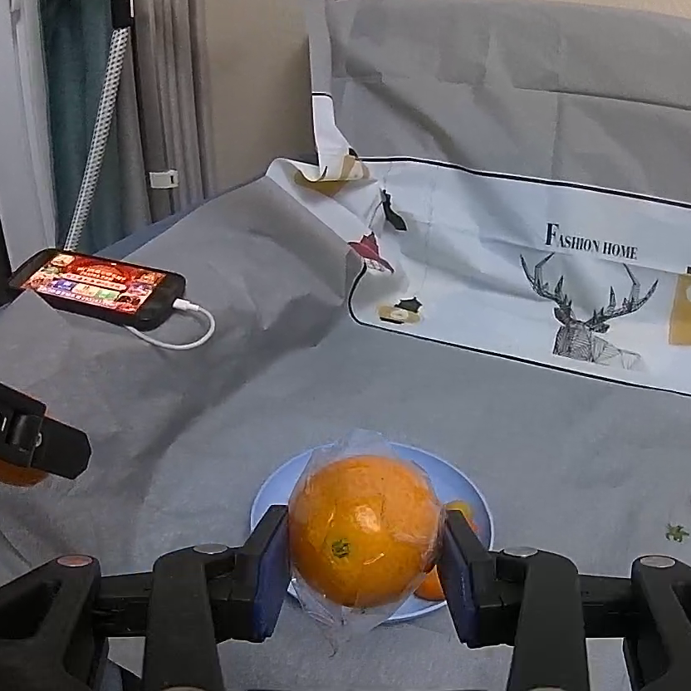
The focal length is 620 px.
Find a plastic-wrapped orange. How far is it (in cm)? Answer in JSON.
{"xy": [363, 529], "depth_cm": 12.3}
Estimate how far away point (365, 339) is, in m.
0.771
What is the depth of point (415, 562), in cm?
12.4
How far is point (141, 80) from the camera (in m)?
0.924
